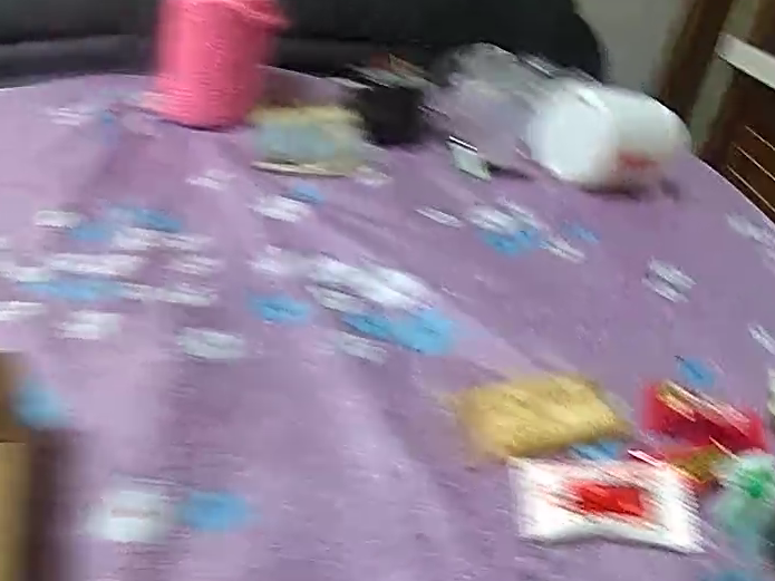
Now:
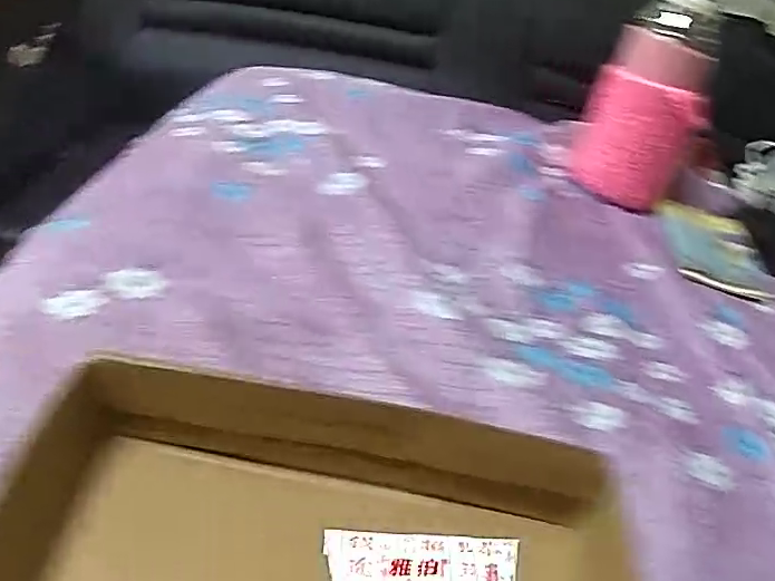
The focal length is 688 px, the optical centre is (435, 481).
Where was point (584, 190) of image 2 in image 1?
[170, 123]
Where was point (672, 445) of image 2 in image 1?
[172, 330]
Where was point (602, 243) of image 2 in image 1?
[171, 166]
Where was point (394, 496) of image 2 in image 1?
out of view
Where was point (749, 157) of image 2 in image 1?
[463, 68]
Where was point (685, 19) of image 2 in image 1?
out of view
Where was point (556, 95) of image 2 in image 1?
hidden
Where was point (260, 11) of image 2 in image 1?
out of view
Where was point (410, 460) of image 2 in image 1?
out of view
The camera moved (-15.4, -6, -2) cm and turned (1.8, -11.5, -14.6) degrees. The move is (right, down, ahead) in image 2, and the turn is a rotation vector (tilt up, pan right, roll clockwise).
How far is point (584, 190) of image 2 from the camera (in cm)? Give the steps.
In image 1: (170, 123)
Lens distortion: too large to triangulate
Depth by eye ≈ 50.9 cm
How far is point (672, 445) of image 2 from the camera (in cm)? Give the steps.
In image 1: (172, 330)
Lens distortion: too large to triangulate
Depth by eye ≈ 32.1 cm
